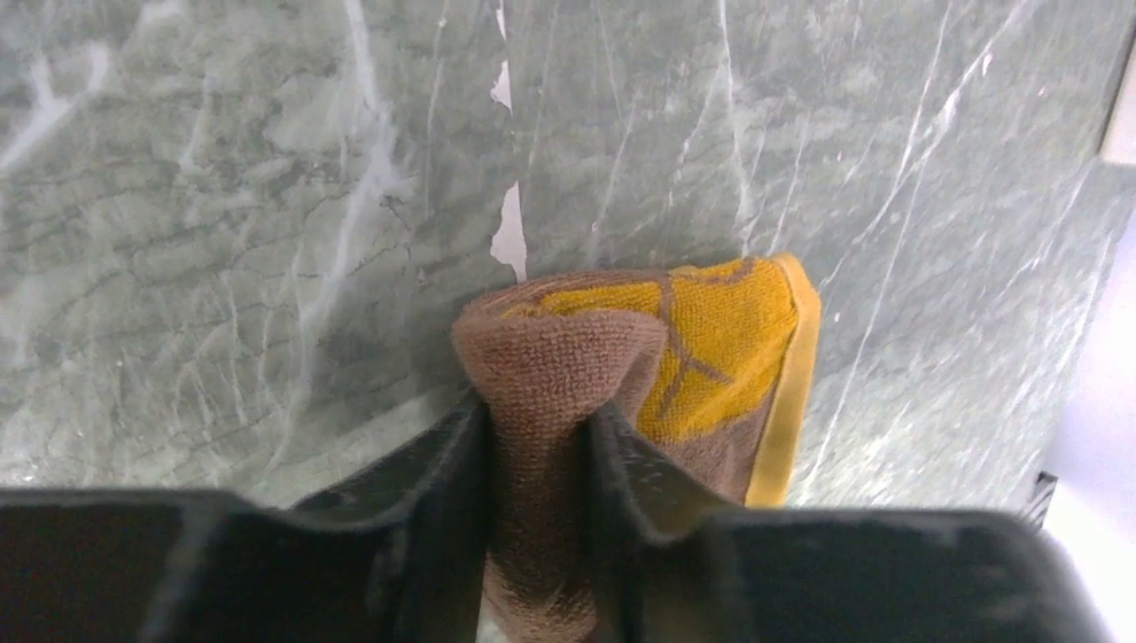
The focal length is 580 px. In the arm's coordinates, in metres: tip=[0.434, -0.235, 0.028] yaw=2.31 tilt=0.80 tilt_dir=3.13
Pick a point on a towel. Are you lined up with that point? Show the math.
Towel: pixel (683, 342)
Spot straight below the gripper: (501, 365)
Gap right in the picture ≈ 0.048 m
Gap up in the picture ≈ 0.005 m
Picture right, in the arm's axes = (cos(yaw), sin(yaw)) = (cos(2.31), sin(2.31)) = (-0.674, 0.739)
Picture up, in the arm's axes = (-sin(yaw), cos(yaw)) = (-0.739, -0.674)
Move = gap right × picture right + gap up × picture up = 0.048 × (-0.674, 0.739) + 0.005 × (-0.739, -0.674) = (-0.036, 0.032) m
Target = tip + move = (0.434, -0.235) + (-0.036, 0.032) = (0.398, -0.203) m
Length of the move = √((-0.036)² + 0.032²) = 0.048 m
Lined up (within 0.02 m)? 0.048 ≥ 0.02, so no
